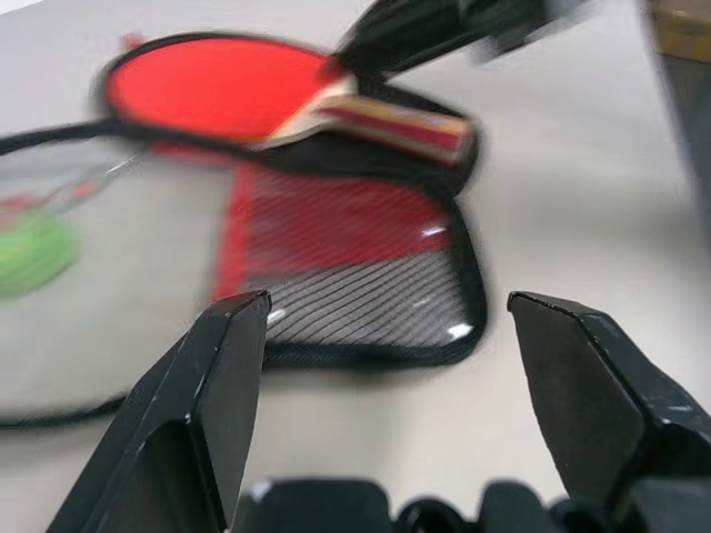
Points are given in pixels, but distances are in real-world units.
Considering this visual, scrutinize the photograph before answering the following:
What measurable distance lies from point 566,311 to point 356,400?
0.341 ft

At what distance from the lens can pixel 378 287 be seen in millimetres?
205

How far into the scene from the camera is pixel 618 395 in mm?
65

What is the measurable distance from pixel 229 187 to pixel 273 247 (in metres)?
0.063

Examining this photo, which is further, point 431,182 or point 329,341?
point 431,182

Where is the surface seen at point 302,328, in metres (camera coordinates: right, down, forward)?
(-0.022, 0.025, 0.184)

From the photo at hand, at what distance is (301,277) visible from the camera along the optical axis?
0.660ft

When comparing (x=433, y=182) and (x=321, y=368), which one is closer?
(x=321, y=368)

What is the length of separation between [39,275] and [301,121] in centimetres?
17.3

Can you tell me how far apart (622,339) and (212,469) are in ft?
0.224

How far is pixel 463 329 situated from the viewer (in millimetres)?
192

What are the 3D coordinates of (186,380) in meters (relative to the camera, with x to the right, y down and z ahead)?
(-0.025, 0.017, 0.065)

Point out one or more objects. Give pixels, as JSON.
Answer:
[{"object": "mesh pocket", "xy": [334, 257]}]

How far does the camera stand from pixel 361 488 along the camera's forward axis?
0.056 metres

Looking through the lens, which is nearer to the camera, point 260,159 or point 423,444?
point 423,444

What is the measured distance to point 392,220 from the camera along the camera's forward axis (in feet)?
0.751

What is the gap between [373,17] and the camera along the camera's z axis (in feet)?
0.760

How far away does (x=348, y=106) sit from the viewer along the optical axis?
28.2cm
